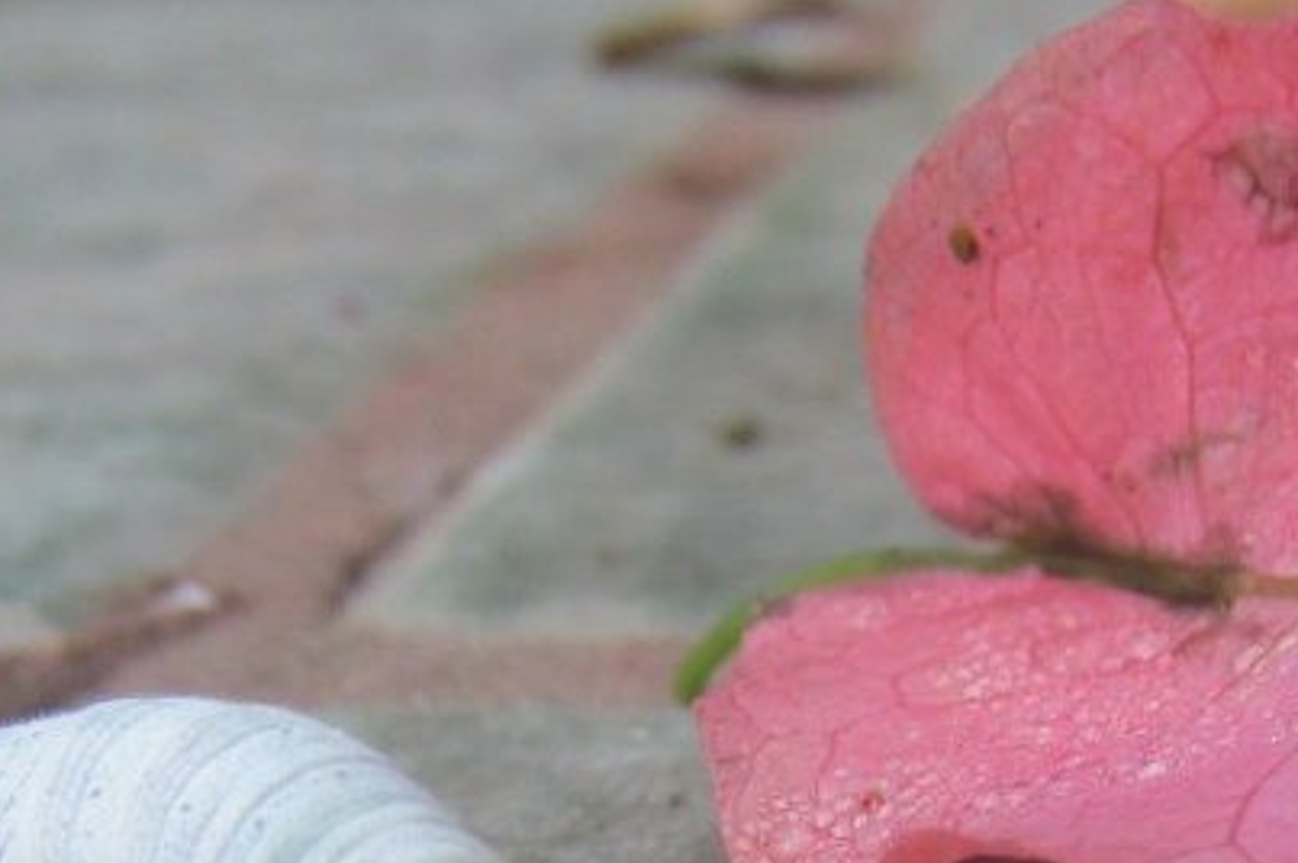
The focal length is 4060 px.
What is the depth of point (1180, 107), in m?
0.105
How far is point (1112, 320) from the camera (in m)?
0.107
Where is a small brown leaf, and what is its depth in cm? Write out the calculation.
Pixel: (755, 37)
Edges: (597, 37), (887, 43)
Apparent span = sqrt((887 - 597)**2 + (43 - 37)**2) = 290 px
True span ~ 1.8 cm
Distance = focal length * true span / apparent span = 4060 * 1.8 / 290 = 25.2 cm
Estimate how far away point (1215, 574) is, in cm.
10.6
